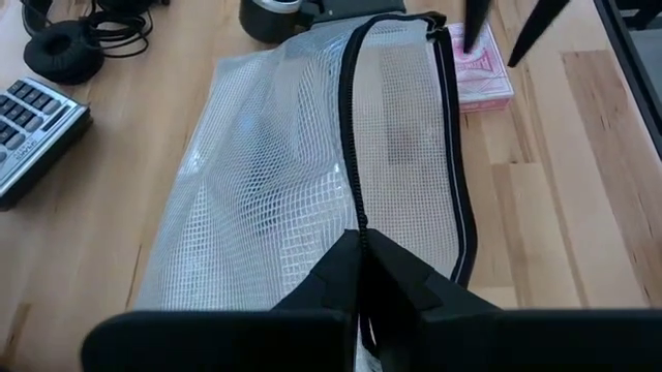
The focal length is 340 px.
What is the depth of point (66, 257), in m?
0.29
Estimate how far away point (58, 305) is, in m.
0.27
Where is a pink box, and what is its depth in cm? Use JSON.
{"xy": [479, 75], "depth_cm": 30.3}
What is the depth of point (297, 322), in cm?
3.5
